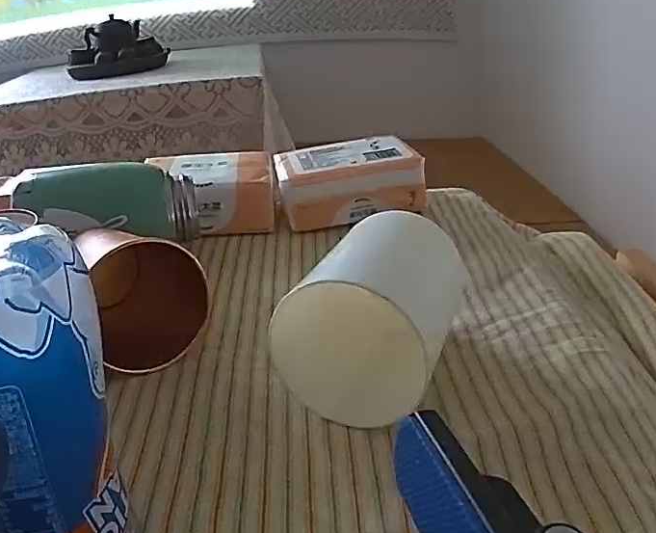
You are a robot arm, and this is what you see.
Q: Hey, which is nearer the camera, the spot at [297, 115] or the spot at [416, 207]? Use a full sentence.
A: For the spot at [297, 115] versus the spot at [416, 207], closer to the camera is the spot at [416, 207].
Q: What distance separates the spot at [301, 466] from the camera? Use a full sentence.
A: In this image, the depth of the spot at [301, 466] is roughly 24 centimeters.
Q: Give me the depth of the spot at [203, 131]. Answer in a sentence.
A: The distance between the camera and the spot at [203, 131] comes out to 110 centimeters.
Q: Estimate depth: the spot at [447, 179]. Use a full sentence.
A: The z-distance from the camera to the spot at [447, 179] is 154 centimeters.
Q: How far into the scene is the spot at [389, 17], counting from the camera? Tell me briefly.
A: The spot at [389, 17] sits 171 centimeters from the camera.
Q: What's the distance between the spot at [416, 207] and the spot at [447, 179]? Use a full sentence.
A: distance from the spot at [416, 207] to the spot at [447, 179] is roughly 111 centimeters
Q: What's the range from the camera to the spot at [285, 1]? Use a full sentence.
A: Measured from the camera, the spot at [285, 1] is 166 centimeters away.
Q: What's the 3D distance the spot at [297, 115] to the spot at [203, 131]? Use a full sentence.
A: The estimated distance from the spot at [203, 131] to the spot at [297, 115] is 77 centimeters.
